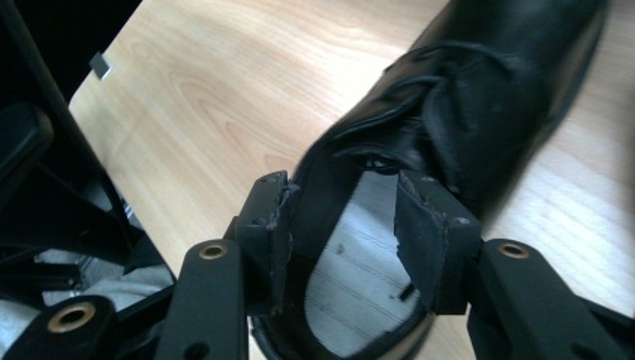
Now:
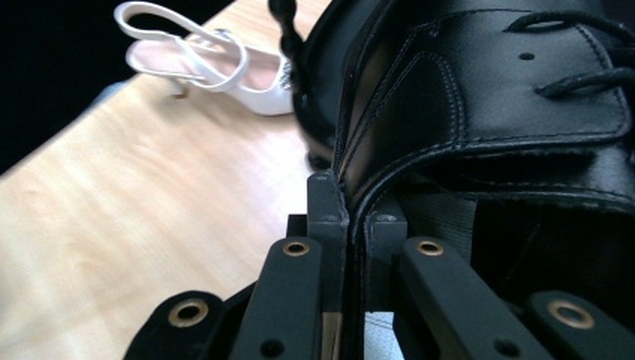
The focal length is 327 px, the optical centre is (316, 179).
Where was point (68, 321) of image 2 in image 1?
[180, 128]
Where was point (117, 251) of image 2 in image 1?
[210, 66]
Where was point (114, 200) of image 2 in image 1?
[201, 28]
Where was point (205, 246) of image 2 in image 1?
[290, 39]
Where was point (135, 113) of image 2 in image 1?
out of view
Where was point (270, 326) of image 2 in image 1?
on the gripper
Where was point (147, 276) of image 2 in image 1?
[239, 78]
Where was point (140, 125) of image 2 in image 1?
out of view
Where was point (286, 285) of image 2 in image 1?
on the gripper
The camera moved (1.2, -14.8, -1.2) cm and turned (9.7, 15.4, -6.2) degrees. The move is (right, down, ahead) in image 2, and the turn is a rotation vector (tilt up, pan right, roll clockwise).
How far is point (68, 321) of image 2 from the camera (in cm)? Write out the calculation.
Same point in image 1: (180, 128)
Lens distortion: small
Without the rotation = (180, 128) rotated by (-9.7, -15.4, 6.2) degrees = (69, 159)
Parallax in y = 159 − 321 = -162 px
Pixels from centre = 159 − 179 = -20 px
Depth = (focal length × move down − pixels from centre × move ahead) / parallax = (327 × (-14.8) − (-20) × (-1.2)) / (-162) = (-4839.6 − 24) / (-162) = -4863.6 / (-162) = 30.0 cm
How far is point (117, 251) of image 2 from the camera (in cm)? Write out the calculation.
Same point in image 1: (210, 66)
Lens distortion: small
Without the rotation = (210, 66) rotated by (-9.7, -15.4, 6.2) degrees = (121, 99)
Parallax in y = 99 − 251 = -152 px
Pixels from centre = 99 − 179 = -80 px
Depth = (focal length × move down − pixels from centre × move ahead) / parallax = (327 × (-14.8) − (-80) × (-1.2)) / (-152) = (-4839.6 − 96) / (-152) = -4935.6 / (-152) = 32.5 cm
